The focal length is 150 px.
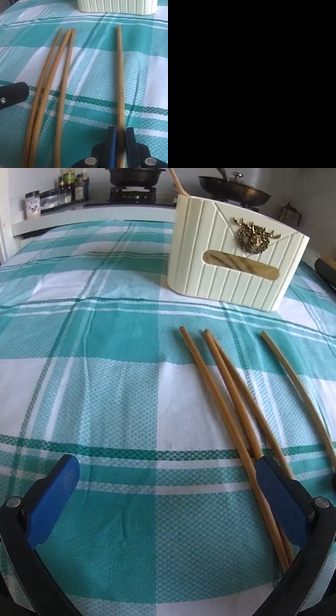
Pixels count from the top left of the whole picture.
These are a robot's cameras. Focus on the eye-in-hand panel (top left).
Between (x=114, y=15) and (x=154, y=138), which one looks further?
(x=114, y=15)

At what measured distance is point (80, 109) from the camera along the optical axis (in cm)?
14.8

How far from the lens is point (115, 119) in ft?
0.436

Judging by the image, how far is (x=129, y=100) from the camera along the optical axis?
142 millimetres

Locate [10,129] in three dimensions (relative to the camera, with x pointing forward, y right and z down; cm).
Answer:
(15.1, -8.4, 4.7)

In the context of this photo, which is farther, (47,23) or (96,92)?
(47,23)

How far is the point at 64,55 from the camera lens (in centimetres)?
20.6

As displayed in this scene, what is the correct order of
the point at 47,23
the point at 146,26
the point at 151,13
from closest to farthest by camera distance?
the point at 146,26 → the point at 151,13 → the point at 47,23

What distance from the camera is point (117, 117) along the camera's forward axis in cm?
13.3

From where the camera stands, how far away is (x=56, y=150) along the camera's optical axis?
0.410 feet

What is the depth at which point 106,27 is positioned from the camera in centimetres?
23.1

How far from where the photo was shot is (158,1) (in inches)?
10.99

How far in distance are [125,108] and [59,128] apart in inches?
2.58

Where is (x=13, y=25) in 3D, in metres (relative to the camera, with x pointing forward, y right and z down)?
(0.343, -0.188, -0.147)

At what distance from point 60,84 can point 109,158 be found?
0.112 m

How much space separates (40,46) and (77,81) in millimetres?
109

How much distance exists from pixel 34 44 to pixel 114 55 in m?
0.143

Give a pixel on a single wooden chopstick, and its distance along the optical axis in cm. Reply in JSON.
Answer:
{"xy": [120, 73], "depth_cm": 16.4}
